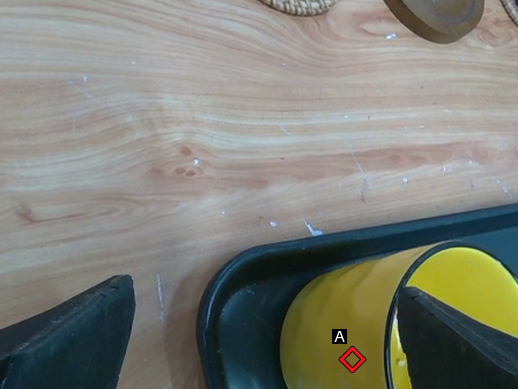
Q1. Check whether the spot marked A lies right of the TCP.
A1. Yes

